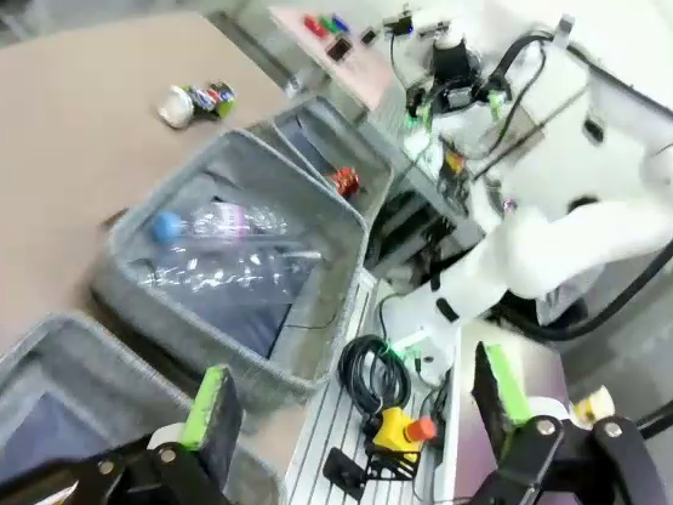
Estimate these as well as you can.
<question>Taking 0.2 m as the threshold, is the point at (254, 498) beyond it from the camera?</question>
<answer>yes</answer>
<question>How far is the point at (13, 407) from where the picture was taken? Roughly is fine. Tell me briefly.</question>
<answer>From the lens, the point at (13, 407) is about 25 cm away.</answer>
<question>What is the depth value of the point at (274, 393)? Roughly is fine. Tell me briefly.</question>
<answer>Seen from the camera, the point at (274, 393) lies at a depth of 35 cm.</answer>
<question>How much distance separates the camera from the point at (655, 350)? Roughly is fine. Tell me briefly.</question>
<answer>The z-distance from the camera to the point at (655, 350) is 233 cm.</answer>
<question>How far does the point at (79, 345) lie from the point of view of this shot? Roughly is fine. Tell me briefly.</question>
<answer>The camera sees the point at (79, 345) at a depth of 27 cm.</answer>
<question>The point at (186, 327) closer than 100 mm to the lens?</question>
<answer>no</answer>
